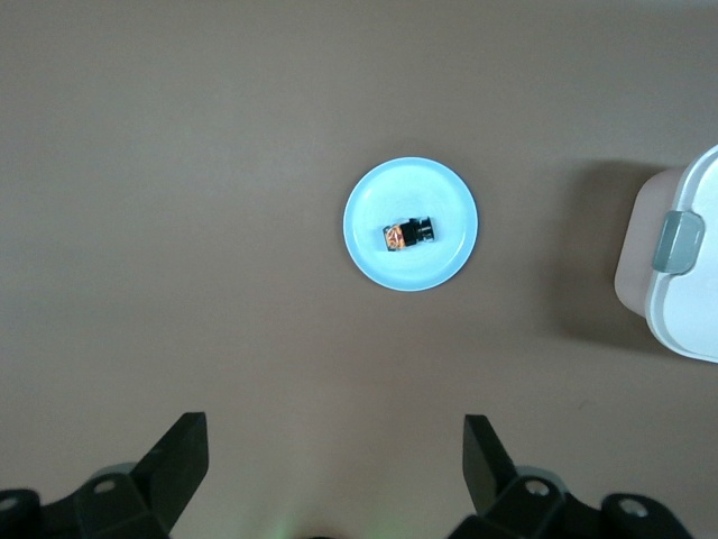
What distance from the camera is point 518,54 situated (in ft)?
1.888

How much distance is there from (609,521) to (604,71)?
0.634 m

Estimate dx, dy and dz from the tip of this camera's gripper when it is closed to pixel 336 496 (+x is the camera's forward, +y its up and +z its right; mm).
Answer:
(536, -298, -33)

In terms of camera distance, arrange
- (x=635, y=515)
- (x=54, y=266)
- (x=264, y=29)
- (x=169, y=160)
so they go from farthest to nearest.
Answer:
(x=54, y=266)
(x=169, y=160)
(x=264, y=29)
(x=635, y=515)

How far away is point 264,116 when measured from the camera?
0.614 metres

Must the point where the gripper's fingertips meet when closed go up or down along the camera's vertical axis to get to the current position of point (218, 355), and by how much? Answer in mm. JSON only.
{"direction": "down", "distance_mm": 64}

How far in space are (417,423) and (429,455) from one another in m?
0.056

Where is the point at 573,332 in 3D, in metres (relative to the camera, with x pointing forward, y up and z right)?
(0.629, -0.085, 0.307)

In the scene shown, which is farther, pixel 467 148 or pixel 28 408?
pixel 28 408

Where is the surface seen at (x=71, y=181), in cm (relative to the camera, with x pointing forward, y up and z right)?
(65.0, 14.0, -44.0)

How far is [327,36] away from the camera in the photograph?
59.0 cm

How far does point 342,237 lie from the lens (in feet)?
2.079

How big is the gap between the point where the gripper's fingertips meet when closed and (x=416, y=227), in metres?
0.453

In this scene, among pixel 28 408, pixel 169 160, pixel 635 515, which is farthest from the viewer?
pixel 28 408

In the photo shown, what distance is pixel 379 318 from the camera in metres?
0.648

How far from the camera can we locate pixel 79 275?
0.674 m

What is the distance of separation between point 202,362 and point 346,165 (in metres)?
0.376

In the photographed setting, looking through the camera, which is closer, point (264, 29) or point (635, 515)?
point (635, 515)

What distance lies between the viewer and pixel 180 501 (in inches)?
5.14

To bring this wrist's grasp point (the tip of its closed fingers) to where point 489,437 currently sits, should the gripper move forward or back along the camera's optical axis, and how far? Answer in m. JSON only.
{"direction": "back", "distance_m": 0.032}

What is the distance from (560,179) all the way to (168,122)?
561 mm

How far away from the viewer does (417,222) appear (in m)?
0.594

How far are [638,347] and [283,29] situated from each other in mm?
675

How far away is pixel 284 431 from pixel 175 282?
28.9 centimetres

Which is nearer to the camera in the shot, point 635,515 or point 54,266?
point 635,515

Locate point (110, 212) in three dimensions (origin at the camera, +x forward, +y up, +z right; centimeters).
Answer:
(65.3, 9.3, -38.1)

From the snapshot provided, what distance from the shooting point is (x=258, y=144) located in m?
0.621
